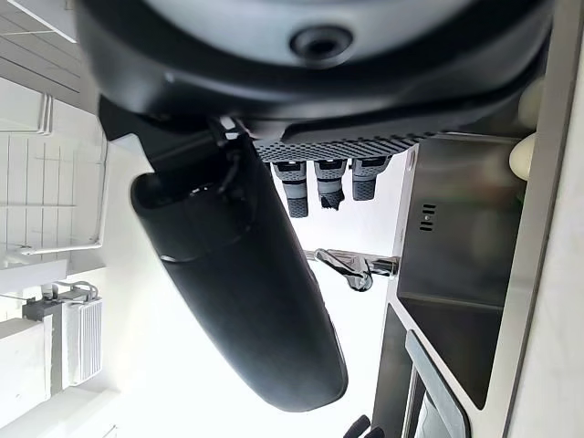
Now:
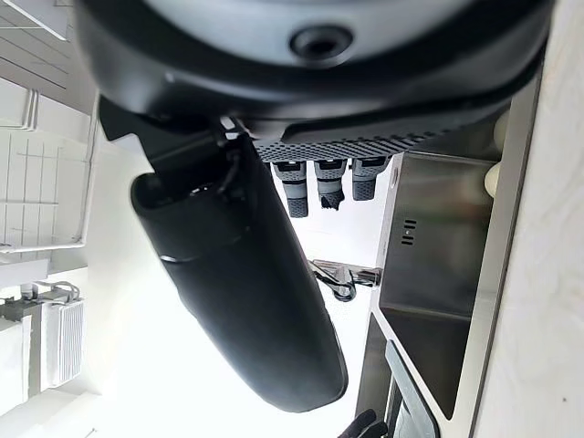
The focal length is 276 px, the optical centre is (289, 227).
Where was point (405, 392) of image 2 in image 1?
[429, 383]
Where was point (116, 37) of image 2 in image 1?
on the gripper
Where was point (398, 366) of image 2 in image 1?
[420, 357]
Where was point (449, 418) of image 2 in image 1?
[481, 408]
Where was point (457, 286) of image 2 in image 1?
[481, 274]
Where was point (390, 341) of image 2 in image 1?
[410, 332]
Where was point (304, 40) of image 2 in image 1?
on the gripper
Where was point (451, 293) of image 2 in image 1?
[475, 281]
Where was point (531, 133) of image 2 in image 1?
[572, 86]
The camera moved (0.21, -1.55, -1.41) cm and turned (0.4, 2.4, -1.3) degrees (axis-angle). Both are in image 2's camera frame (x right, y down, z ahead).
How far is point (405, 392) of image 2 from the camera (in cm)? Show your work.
Match in image 1: (429, 383)
Lens distortion: small
Corrected for the turn = (429, 383) rotated by (-0.4, -2.4, 1.3) degrees = (412, 385)
Disparity in x = 412 - 405 = 7 px, too small to triangulate
Estimated depth ≈ 32.6 cm
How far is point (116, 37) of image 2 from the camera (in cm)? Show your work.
Match in image 1: it moves with the camera, so can't triangulate
Estimated depth ≈ 4.0 cm
